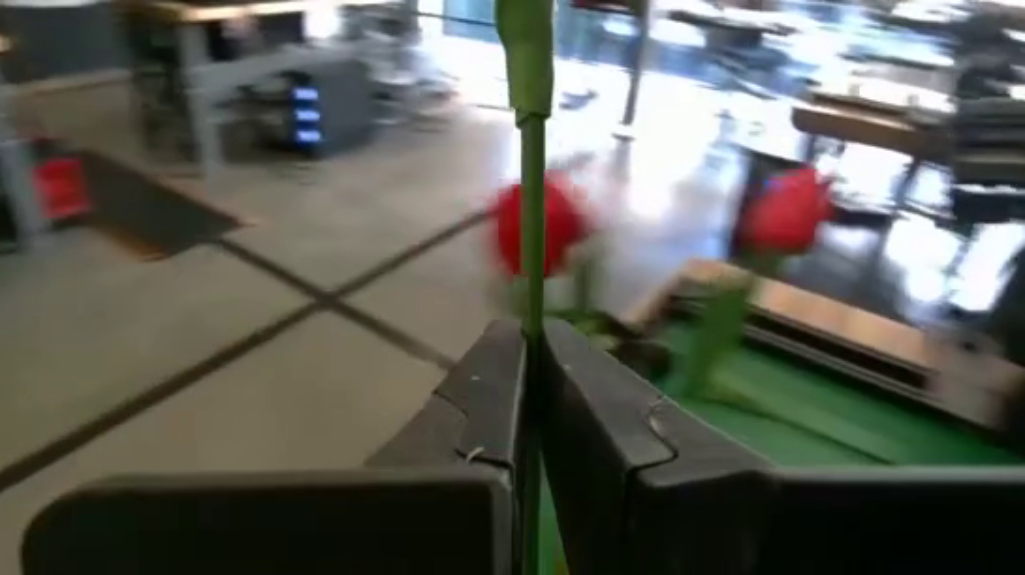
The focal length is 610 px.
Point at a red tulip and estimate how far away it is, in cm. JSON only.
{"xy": [788, 215], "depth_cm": 29.5}
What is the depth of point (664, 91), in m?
4.196
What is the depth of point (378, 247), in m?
2.624
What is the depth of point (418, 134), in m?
3.936
